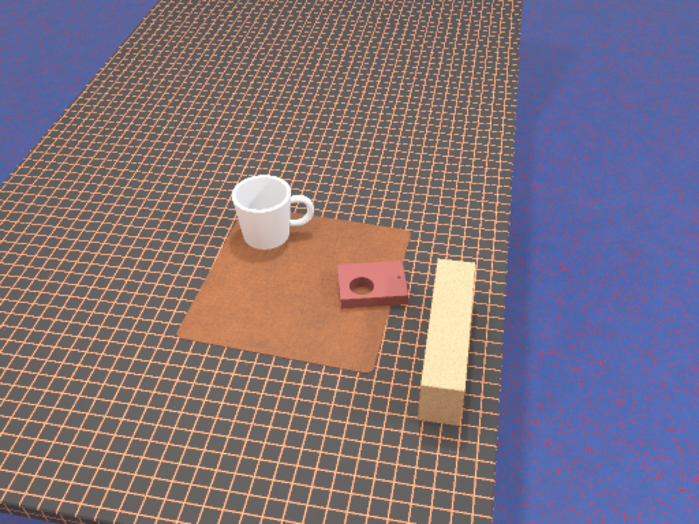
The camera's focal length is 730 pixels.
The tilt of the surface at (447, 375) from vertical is 90 deg.
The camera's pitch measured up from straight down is 46 deg.
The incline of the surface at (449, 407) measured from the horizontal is 90 deg.
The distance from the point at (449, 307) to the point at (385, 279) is 13.2 cm.
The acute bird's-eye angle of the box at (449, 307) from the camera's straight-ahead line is 11 deg.
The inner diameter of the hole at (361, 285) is 3.4 cm.
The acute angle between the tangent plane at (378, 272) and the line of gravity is 90 deg.
